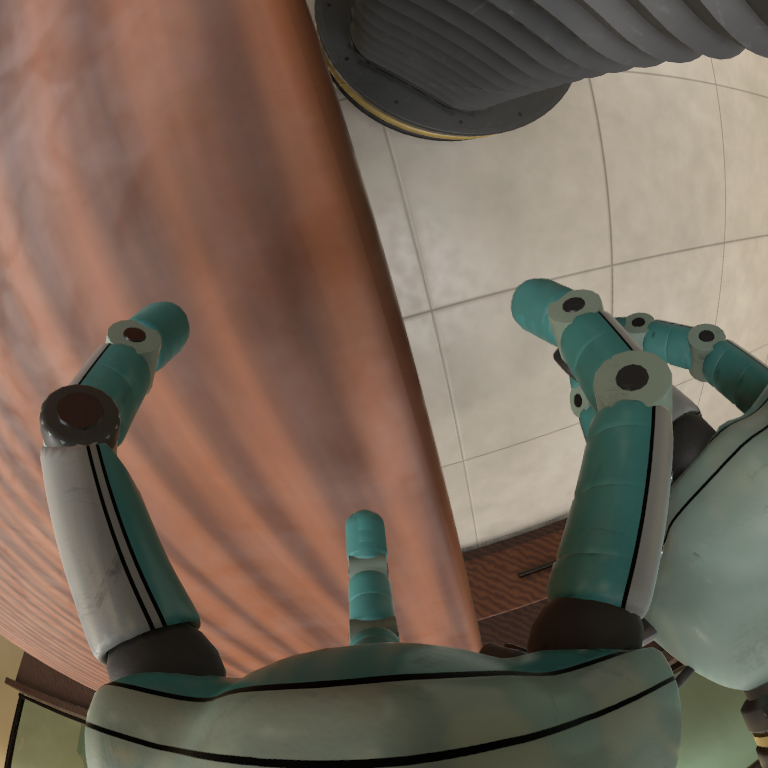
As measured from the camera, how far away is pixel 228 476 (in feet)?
0.618

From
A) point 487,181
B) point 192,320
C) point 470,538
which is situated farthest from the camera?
point 470,538

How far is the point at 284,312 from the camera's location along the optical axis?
5.72 inches

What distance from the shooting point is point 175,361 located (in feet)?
0.494

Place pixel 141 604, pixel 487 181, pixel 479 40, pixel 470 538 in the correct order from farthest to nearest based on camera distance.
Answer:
pixel 470 538 > pixel 487 181 > pixel 479 40 > pixel 141 604

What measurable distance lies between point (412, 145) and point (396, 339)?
2.887 ft

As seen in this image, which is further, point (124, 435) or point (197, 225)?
point (197, 225)

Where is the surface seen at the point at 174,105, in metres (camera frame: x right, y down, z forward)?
(-0.075, -0.099, 0.097)

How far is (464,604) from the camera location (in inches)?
11.94

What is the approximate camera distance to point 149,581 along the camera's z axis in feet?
0.145

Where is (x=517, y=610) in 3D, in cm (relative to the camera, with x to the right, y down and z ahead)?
(57.4, 97.4, 138.1)

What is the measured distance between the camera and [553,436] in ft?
4.577

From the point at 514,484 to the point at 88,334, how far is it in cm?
160.5

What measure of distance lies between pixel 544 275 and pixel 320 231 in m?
1.074

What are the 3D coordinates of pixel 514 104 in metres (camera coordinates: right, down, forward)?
(0.255, -0.547, 0.580)

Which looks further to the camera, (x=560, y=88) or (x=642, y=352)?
(x=560, y=88)

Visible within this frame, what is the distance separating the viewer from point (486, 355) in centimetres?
116.9

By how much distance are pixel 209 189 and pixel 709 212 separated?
1595mm

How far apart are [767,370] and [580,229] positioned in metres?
1.089

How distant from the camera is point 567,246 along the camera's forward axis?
3.272ft

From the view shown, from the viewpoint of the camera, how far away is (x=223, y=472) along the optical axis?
0.612 feet

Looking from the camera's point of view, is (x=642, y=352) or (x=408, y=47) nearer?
(x=642, y=352)

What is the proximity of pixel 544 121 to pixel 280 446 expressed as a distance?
1074 mm
